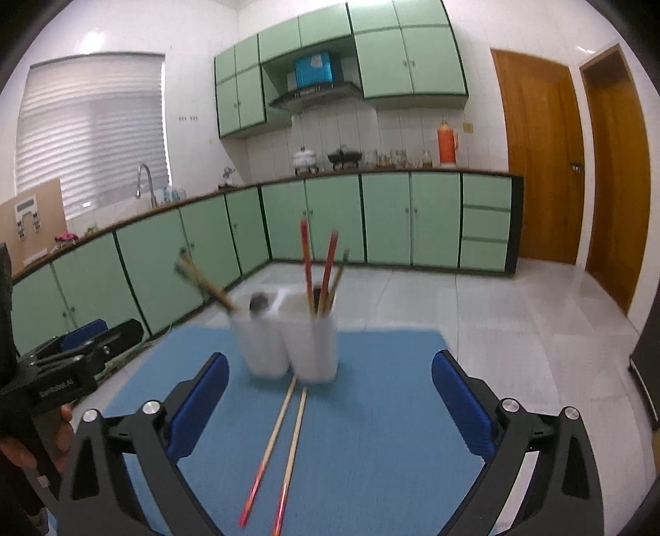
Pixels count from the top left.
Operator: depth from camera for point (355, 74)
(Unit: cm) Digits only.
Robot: 180
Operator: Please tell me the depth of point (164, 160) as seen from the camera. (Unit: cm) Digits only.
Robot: 166
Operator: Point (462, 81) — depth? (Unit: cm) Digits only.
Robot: 117
